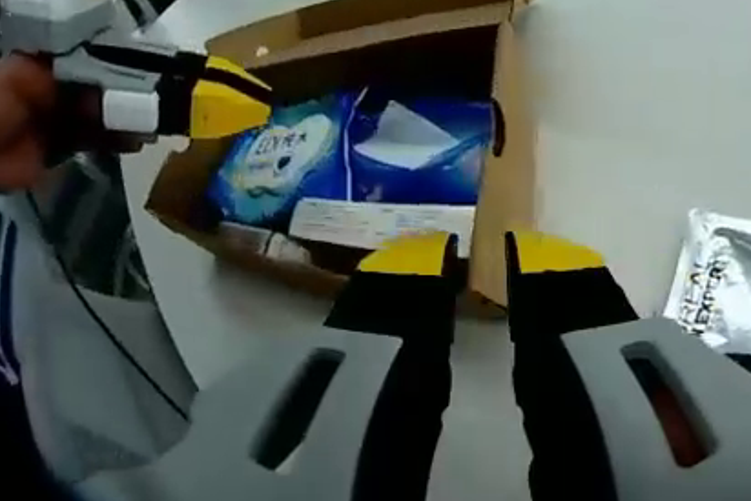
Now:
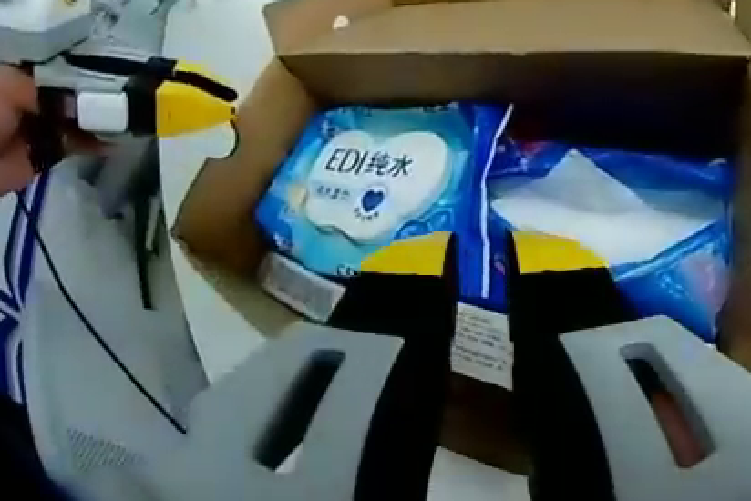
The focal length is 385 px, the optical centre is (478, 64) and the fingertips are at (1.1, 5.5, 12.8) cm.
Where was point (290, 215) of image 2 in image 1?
[233, 192]
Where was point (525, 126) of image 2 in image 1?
[377, 98]
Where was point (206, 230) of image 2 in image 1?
[173, 205]
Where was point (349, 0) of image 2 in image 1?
[268, 34]
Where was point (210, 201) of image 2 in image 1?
[173, 183]
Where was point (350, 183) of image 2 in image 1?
[271, 157]
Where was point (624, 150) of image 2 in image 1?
[433, 98]
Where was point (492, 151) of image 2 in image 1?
[352, 114]
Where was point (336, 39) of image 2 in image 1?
[258, 60]
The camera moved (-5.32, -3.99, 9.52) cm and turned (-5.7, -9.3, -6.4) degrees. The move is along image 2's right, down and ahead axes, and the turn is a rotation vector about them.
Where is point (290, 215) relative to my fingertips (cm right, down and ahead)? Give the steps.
In image 1: (233, 192)
Lens distortion: noticeable, but triangulation still works here
With the camera's turn undone = (233, 192) rotated by (5.7, 9.3, 6.4) degrees = (308, 120)
Parallax in y = 120 - 215 = -95 px
Pixels from centre = 120 - 64 = 56 px
Depth = (focal length × move down - pixels from centre × move ahead) / parallax = (385 × (-3.99) - 56 × 9.52) / (-95) = (-1536.15 - 533.12) / (-95) = -2069.27 / (-95) = 21.8 cm
Right of the camera ≈ -12.4 cm
Down from the camera ≈ 10.0 cm
Offset = (right, down, depth) - fingertips = (-12.4, 10.0, 21.8) - (1.1, 5.5, 12.8) = (-13.5, 4.5, 9.0) cm
Between the fingers? no
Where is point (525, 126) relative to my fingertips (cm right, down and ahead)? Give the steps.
In image 1: (377, 98)
Lens distortion: small
With the camera's turn undone = (377, 98) rotated by (5.7, 9.3, 6.4) degrees = (441, 52)
Parallax in x = 441 - 525 = -84 px
Pixels from centre = 441 - 478 = -37 px
Depth = (focal length × move right - pixels from centre × move ahead) / parallax = (385 × (-5.32) - (-37) × 9.52) / (-84) = (-2048.2 - (-352.24)) / (-84) = -1695.96 / (-84) = 20.2 cm
Right of the camera = (x - centre x) × depth / focal length = (525 - 478) × 20.2 / 385 = 2.5 cm
Down from the camera = (y - centre y) × depth / focal length = (126 - 64) × 20.2 / 385 = 3.3 cm
Offset = (right, down, depth) - fingertips = (2.5, 3.3, 20.2) - (1.1, 5.5, 12.8) = (1.4, -2.2, 7.4) cm
Between the fingers? no
